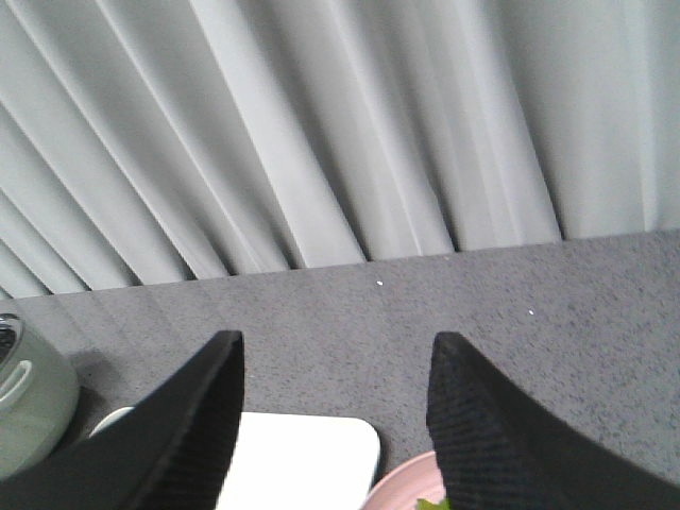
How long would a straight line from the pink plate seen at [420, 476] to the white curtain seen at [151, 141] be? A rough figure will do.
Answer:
Roughly 58 cm.
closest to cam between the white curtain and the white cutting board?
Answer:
The white cutting board.
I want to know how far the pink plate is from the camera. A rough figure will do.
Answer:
Roughly 43 cm.
